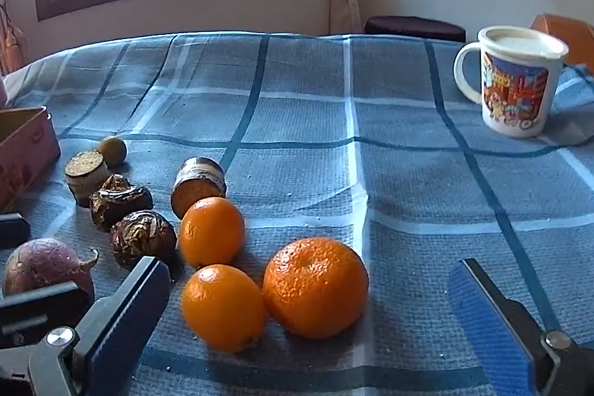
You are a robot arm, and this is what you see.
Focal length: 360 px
In a selfie-style mirrored version of this photo, is the mug on the right side? no
If the orange at x=317, y=281 were moved to the other side of the mug, which way would it travel in the picture, left or right? right
A case fits the orange at x=317, y=281 snugly. Would there be room to spare if the mug were put in it instead? no
If the arm's fingers were set just wide enough for the orange at x=317, y=281, would they be too narrow for the mug? yes
